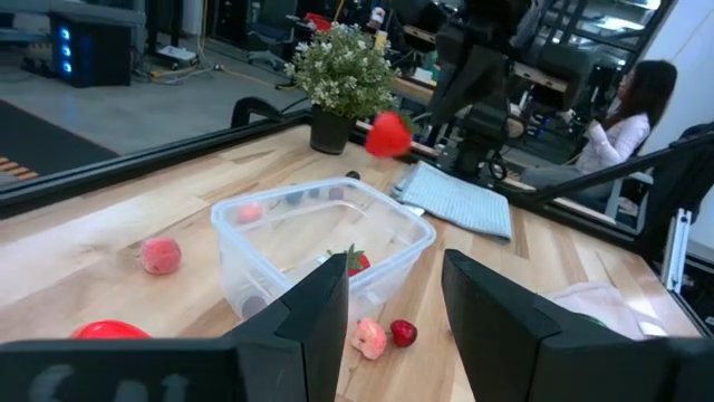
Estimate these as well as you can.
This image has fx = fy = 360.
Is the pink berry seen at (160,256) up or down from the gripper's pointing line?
Down.

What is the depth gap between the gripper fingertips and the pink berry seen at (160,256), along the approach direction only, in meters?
0.17 meters.

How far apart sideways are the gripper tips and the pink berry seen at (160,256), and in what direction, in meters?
Left 0.18 meters.

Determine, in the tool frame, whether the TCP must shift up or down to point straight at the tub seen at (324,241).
Down.

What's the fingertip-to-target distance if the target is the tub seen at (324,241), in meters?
0.29 meters.

